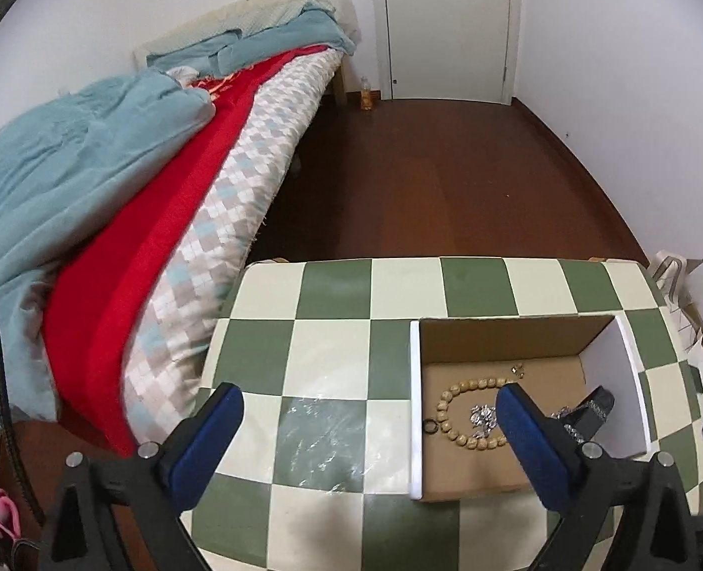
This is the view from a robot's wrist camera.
1. Depth comparison between the box @ <416, 405> and the spot at pixel <211, 107>: which is farther?
A. the spot at pixel <211, 107>
B. the box @ <416, 405>
A
2. Please identify which of the spot at pixel <494, 212> and the spot at pixel <475, 262> is nearest the camera.
A. the spot at pixel <475, 262>
B. the spot at pixel <494, 212>
A
3. Give the 3D distance separating the spot at pixel <547, 383> and the box @ <416, 405>.
A. 8.9 centimeters
B. 15.3 centimeters
B
4. What depth does the camera see the spot at pixel <225, 270> at?
A. 39.9 centimeters
B. 13.1 centimeters
C. 22.9 centimeters
D. 69.7 centimeters
A
5. Can you tell how far the spot at pixel <493, 150> is from the camera?
A. 280.6 centimeters
B. 133.2 centimeters
C. 193.3 centimeters
B
6. Let me know the depth of the spot at pixel <547, 383>.
A. 7.6 centimeters
B. 23.0 centimeters
C. 13.2 centimeters
D. 40.2 centimeters
B
7. Roughly how far is the spot at pixel <211, 107> from the spot at pixel <225, 270> in the actual scene?
A. 90.1 centimeters
B. 52.8 centimeters
B
